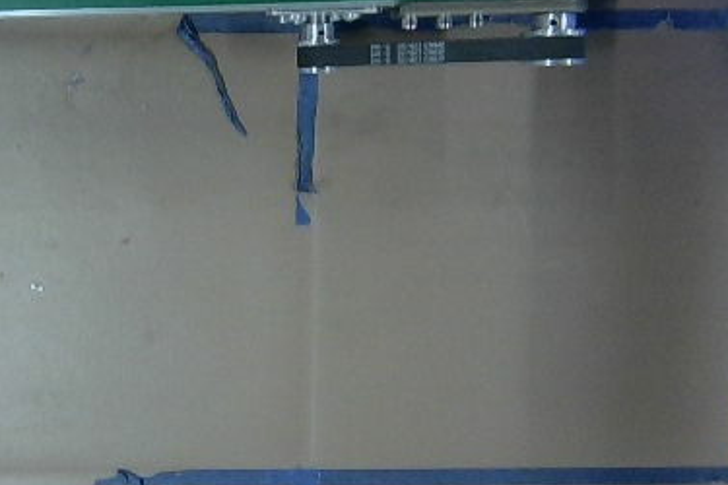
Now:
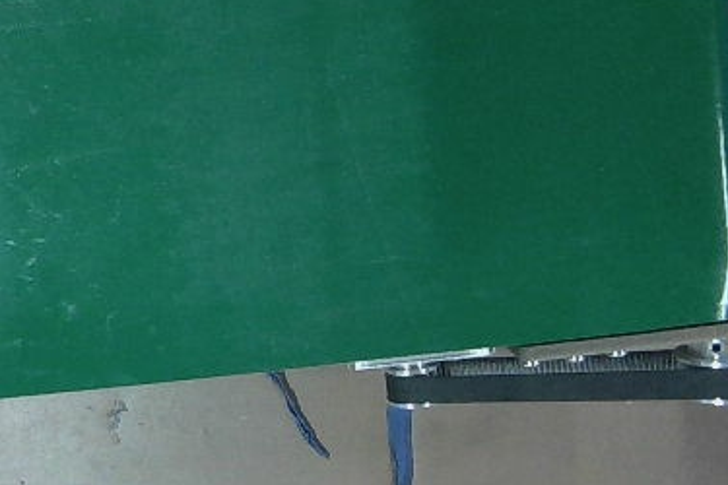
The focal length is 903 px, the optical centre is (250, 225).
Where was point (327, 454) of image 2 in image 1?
[245, 133]
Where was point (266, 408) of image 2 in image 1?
[199, 88]
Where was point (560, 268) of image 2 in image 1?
out of view
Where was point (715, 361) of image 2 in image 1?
[549, 31]
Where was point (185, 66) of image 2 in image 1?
out of view
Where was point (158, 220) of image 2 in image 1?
out of view
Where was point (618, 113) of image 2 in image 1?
out of view
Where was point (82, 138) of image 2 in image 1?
out of view
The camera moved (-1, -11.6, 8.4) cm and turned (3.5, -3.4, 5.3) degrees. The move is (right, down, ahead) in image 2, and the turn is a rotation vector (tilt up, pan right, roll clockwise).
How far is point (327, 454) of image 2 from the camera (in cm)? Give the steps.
Same point in image 1: (245, 133)
Lens distortion: small
Corrected for the turn = (245, 133) rotated by (-3.5, 3.4, -5.3) degrees = (293, 187)
Disparity in y = 187 - 454 = -267 px
Pixels from centre = 187 - 225 = -38 px
Depth = (focal length · move down - pixels from centre · move ahead) / disparity = (903 · (-11.6) - (-38) · 8.4) / (-267) = (-10474.8 - (-319.2)) / (-267) = -10155.6 / (-267) = 38.0 cm
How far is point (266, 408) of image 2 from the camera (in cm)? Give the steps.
Same point in image 1: (199, 88)
Lens distortion: small
Corrected for the turn = (199, 88) rotated by (-3.5, 3.4, -5.3) degrees = (243, 147)
Disparity in y = 147 - 408 = -261 px
Pixels from centre = 147 - 225 = -78 px
Depth = (focal length · move down - pixels from centre · move ahead) / disparity = (903 · (-11.6) - (-78) · 8.4) / (-261) = (-10474.8 - (-655.2)) / (-261) = -9819.6 / (-261) = 37.6 cm
